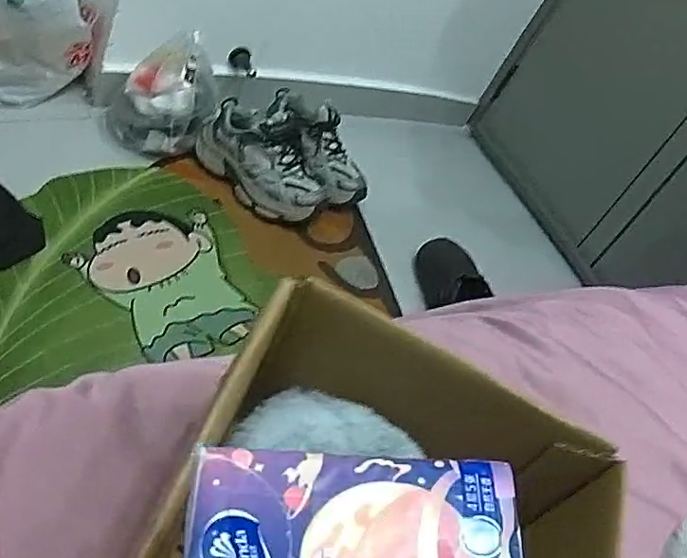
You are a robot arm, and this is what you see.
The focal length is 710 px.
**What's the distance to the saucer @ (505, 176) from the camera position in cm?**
I can't spot any saucer.

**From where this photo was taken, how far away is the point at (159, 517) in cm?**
about 17.4 cm

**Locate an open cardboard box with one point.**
(591, 521)

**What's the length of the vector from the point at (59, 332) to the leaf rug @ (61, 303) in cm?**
about 4.6 cm

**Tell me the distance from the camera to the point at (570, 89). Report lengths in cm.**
about 142.0 cm

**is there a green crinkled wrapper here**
no

